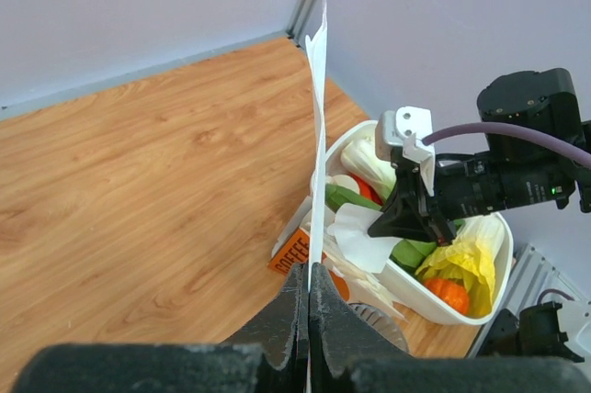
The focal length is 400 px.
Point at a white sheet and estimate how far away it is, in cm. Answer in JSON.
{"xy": [364, 243], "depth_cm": 49.9}
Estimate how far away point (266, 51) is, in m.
0.845
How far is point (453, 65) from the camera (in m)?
0.778
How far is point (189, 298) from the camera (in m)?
0.514
